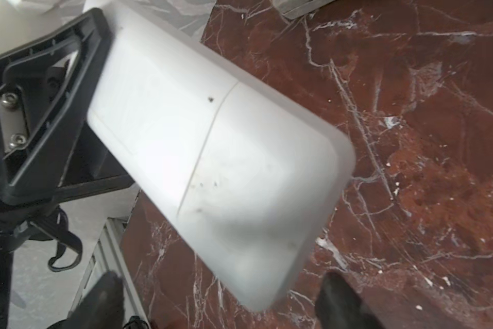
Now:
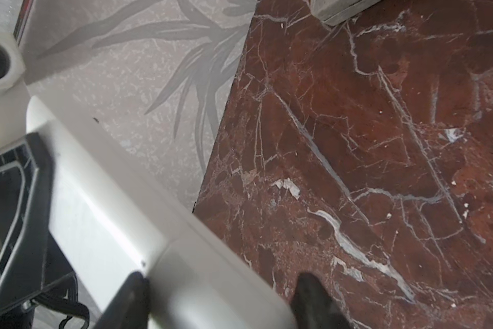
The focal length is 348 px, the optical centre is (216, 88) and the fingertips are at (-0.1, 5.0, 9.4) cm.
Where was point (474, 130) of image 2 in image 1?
[408, 118]
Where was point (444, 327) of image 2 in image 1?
[371, 291]
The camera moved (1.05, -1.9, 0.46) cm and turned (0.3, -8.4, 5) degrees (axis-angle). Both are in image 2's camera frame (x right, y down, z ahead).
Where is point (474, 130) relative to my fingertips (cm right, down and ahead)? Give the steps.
Match in image 1: (408, 118)
Lens distortion: small
Without the rotation = (408, 118) rotated by (-0.3, 8.4, -5) degrees = (483, 102)
Shift in y = 102 - 130 = -28 px
Pixels from centre = 102 - 88 = 14 px
Depth = (focal length * move down - pixels from centre * move ahead) / shift = (348 * (-1.9) - 14 * 0.46) / (-28) = (-661.2 - 6.44) / (-28) = -667.64 / (-28) = 23.8 cm
Right of the camera ~ 17.7 cm
Down from the camera ~ 2.7 cm
Offset = (right, down, depth) - fingertips = (17.7, 2.7, 23.8) - (-0.1, 5.0, 9.4) = (17.8, -2.3, 14.4) cm
Would the fingertips close on that exact spot? no
